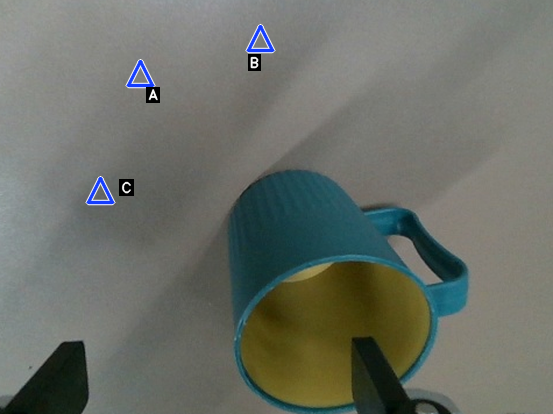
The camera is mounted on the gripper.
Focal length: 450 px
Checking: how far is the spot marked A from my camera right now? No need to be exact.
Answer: The camera is 22cm from the spot marked A.
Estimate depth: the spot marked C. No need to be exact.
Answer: The camera is 24cm from the spot marked C.
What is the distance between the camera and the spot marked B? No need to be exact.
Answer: The camera is 22cm from the spot marked B.
